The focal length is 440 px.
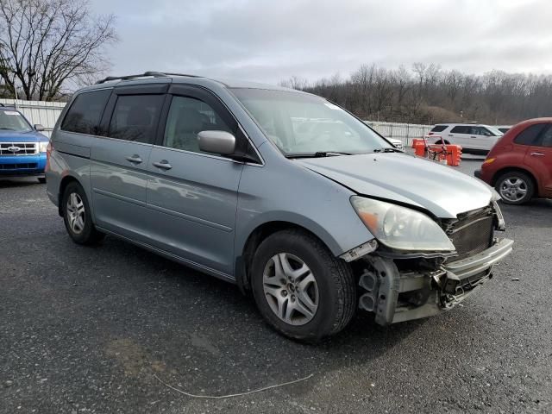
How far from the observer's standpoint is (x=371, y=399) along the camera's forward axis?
2373 millimetres

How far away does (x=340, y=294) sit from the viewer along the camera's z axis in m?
2.64

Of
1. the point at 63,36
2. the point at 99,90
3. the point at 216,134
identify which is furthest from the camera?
the point at 63,36

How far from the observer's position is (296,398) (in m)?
2.38

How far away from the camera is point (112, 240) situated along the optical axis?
530cm

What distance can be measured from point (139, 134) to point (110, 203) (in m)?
0.79

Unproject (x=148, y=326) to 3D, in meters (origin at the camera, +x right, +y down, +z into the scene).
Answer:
(-0.91, 0.85, 3.13)

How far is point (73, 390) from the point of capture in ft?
7.83

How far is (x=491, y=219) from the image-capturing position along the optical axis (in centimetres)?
329

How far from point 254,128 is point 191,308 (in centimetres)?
148

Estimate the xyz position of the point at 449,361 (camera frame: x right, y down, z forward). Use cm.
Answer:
(110, 98, 277)

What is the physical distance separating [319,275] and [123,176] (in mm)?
2282

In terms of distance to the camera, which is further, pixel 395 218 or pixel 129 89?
pixel 129 89

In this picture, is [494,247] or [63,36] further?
[63,36]

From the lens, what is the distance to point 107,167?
4277mm

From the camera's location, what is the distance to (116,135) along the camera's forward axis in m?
4.27

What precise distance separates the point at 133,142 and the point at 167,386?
234cm

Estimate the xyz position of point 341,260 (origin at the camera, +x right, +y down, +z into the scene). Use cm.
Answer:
(40, 33, 266)

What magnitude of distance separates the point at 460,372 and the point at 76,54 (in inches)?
1323

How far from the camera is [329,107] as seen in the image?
167 inches

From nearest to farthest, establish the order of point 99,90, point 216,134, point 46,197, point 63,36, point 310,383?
point 310,383
point 216,134
point 99,90
point 46,197
point 63,36

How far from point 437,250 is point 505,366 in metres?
0.91

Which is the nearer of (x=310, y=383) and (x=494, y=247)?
(x=310, y=383)
